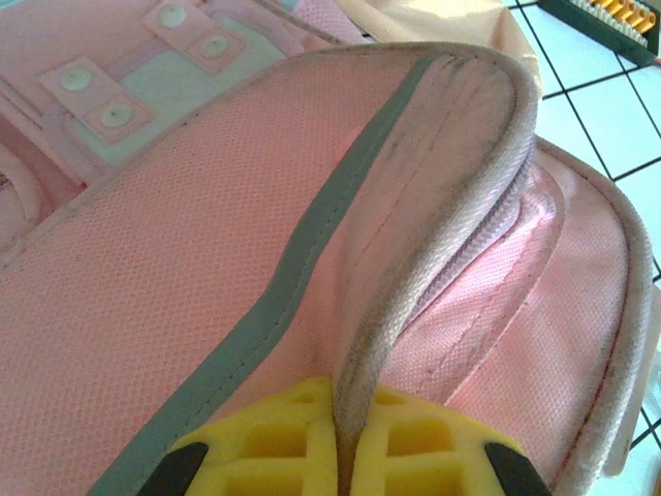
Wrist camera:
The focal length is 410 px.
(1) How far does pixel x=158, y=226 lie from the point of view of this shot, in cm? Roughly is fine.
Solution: approx. 13 cm
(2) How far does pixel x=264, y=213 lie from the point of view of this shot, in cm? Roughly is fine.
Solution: approx. 13 cm
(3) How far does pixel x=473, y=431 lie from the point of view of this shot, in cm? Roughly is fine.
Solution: approx. 7 cm
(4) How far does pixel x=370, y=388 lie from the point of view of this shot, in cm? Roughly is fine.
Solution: approx. 7 cm
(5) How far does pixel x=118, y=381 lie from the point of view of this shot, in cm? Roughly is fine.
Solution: approx. 11 cm
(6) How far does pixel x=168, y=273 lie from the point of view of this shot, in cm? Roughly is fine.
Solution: approx. 13 cm
